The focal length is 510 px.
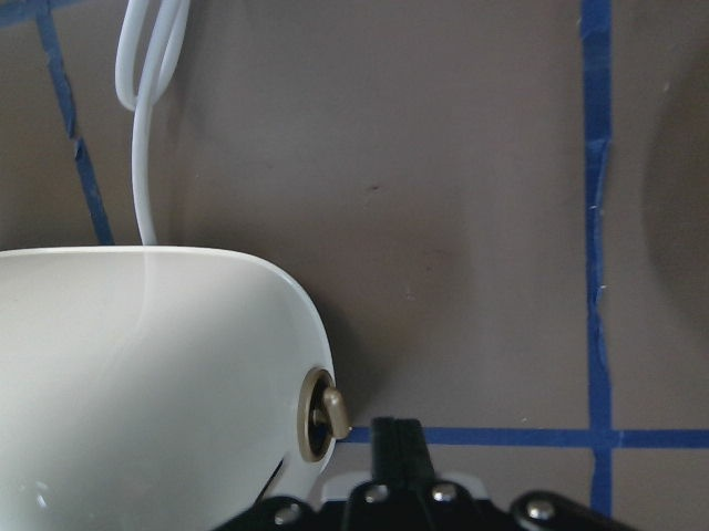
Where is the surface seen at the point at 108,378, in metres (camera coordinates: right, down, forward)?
(-0.073, 0.034, 0.148)

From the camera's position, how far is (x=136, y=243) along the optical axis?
0.901 feet

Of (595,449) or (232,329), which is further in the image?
(595,449)

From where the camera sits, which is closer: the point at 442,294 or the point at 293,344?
the point at 293,344

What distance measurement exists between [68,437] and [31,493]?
0.015 meters

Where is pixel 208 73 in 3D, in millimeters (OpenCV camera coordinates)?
(-70, -86, 234)

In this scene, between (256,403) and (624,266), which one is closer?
(256,403)

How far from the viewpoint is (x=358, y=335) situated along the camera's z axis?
256 mm

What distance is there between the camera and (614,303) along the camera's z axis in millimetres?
220

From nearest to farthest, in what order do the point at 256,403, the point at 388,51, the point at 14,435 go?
the point at 14,435, the point at 256,403, the point at 388,51

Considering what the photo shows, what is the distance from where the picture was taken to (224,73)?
0.762ft

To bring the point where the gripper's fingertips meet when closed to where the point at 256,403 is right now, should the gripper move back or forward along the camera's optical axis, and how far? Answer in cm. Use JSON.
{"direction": "forward", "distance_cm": 2.3}

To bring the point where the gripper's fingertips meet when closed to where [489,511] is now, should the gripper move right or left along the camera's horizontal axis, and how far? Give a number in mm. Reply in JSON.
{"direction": "right", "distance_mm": 17}

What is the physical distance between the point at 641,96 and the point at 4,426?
0.231m

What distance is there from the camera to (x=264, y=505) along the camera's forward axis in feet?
0.354

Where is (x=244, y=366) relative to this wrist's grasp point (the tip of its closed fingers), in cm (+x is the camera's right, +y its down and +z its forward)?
(-5.3, -2.2, 2.4)

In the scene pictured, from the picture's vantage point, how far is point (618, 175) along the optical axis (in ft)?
0.670

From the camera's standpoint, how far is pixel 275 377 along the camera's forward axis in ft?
0.645

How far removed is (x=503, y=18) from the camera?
197mm

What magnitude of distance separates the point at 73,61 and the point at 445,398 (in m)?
0.248

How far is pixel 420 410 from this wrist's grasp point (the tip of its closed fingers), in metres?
0.104

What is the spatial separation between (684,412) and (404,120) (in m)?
0.179

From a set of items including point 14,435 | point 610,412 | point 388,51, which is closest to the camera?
point 14,435

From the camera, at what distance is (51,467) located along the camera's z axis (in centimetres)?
12.2

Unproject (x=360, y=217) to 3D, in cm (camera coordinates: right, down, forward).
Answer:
(0.0, -2.1, 23.7)

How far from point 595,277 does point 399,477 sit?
0.140 m

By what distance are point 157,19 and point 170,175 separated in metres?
0.071
